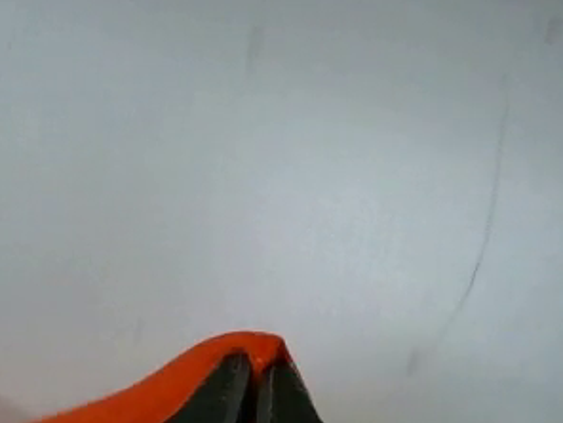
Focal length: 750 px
Input: I want to know how far point x=533, y=183 is from the camera. Report lengths in cm. Reply in plain English.
Output: Close to 32.6 cm.
Input: How far does point x=548, y=244 lie from the point of view of this shot in cm? Reply in plain English.
Output: The depth is 31.8 cm.
Input: Identify whichever of point x=223, y=185 and point x=518, y=412 lies farther from the camera. Reply in plain English.
Output: Point x=223, y=185 lies farther out.
Input: the depth at point x=314, y=151 in cm? Reply in plain English.
Output: 34.8 cm from the camera.
Input: Roughly how far is point x=533, y=183 from point x=495, y=332 in the actual scene in cm? Reply in plain English.
Output: They're about 6.7 cm apart.
Input: How far away from the viewer does point x=503, y=79 sit in cm? Reply in plain English.
Output: The camera is 34.0 cm from point x=503, y=79.
